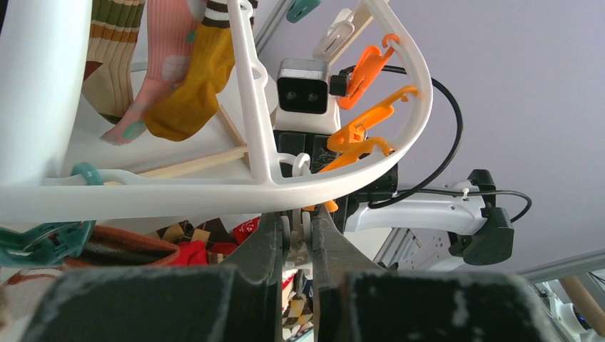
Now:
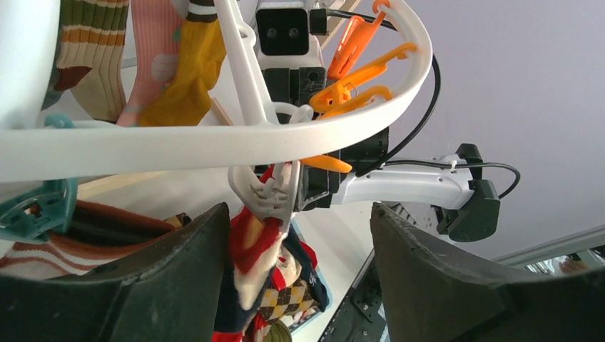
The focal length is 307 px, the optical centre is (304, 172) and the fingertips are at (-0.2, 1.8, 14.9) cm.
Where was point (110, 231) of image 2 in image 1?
[120, 251]
